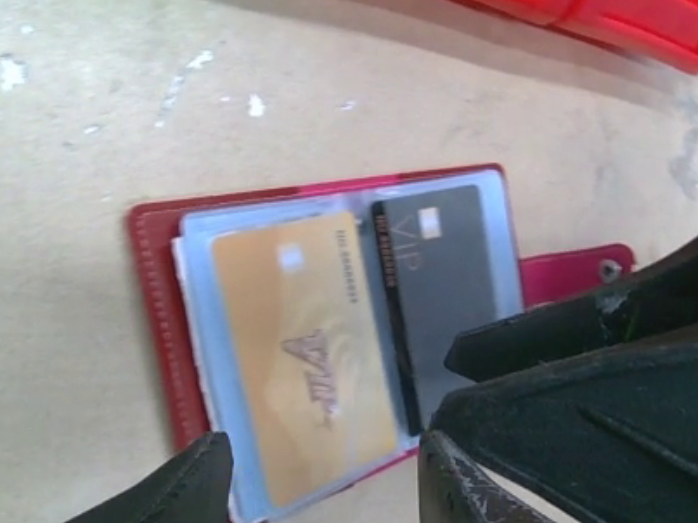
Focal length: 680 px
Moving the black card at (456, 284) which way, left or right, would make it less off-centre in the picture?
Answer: left
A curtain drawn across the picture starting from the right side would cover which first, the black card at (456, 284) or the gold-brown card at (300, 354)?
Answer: the black card
